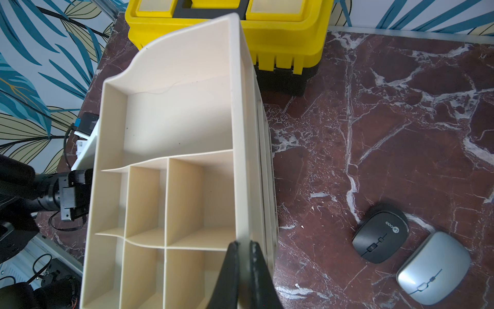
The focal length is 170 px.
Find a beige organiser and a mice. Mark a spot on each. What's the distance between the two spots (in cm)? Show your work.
Beige organiser: pixel (239, 107), depth ≈ 10.0 cm
Mice: pixel (380, 232), depth ≈ 29.2 cm
Offset across the image ≈ 27.9 cm
Depth offset = 29.2 - 10.0 = 19.2 cm
Straight-line distance = √(offset across the image² + depth offset²) = √(27.9² + 19.2²) = 33.9 cm
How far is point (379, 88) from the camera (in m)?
0.353
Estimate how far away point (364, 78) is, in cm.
36.3
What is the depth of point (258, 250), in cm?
8.4
